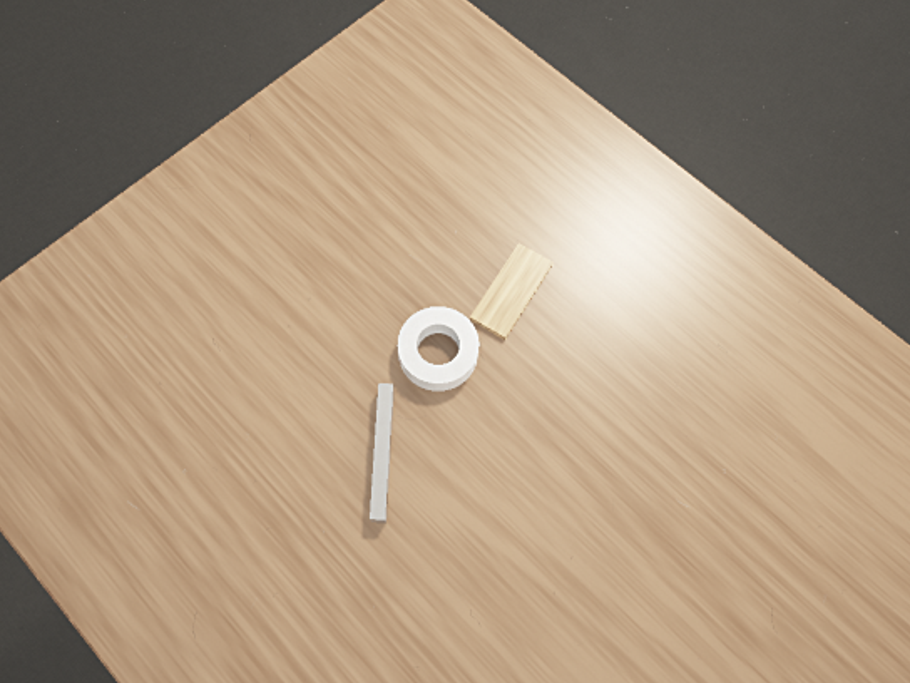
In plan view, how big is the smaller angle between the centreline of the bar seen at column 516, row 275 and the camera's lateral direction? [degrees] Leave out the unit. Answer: 58
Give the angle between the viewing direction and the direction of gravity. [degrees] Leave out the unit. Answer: 20
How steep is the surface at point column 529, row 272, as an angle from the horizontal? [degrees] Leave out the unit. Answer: 0
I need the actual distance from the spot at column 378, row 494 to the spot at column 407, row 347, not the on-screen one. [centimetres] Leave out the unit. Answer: 11
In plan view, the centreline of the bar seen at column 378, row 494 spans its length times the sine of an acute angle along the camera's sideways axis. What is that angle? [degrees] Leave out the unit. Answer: 3
